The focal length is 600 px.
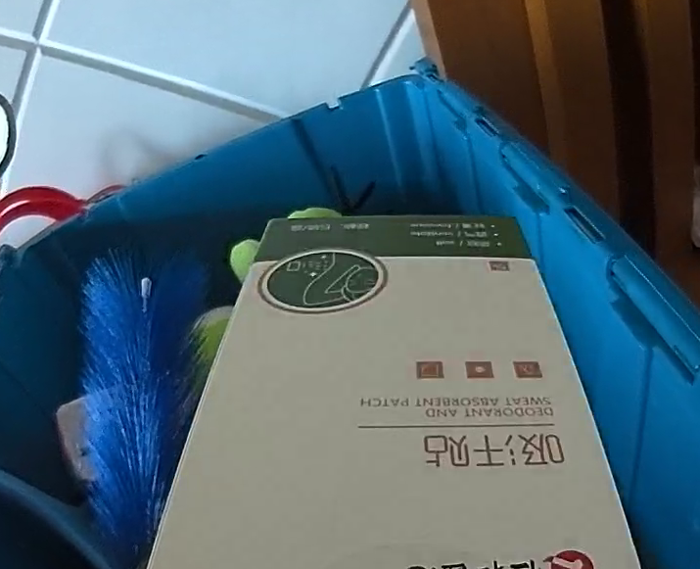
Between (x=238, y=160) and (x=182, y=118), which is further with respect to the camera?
(x=182, y=118)

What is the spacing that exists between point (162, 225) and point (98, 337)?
0.759ft

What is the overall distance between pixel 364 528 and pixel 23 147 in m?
0.767

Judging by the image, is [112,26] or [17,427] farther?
[112,26]

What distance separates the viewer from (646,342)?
0.682 feet

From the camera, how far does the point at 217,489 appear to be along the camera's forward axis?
9.6 centimetres

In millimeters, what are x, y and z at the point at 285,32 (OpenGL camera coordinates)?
(-84, 317, -711)

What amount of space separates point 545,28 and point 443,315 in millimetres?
622

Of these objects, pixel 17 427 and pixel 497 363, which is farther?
pixel 17 427

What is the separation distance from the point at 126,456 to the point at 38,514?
4.05 inches

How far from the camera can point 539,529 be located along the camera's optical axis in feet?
0.278

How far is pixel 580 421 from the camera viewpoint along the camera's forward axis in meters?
0.103

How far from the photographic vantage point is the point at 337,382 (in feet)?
0.381

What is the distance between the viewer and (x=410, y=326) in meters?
0.130

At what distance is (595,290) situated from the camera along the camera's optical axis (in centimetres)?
24.6

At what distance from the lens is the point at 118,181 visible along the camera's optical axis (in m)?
0.754

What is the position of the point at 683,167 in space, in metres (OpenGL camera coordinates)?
(0.485, 0.186, -0.785)

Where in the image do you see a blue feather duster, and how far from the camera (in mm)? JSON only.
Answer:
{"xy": [133, 398], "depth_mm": 266}
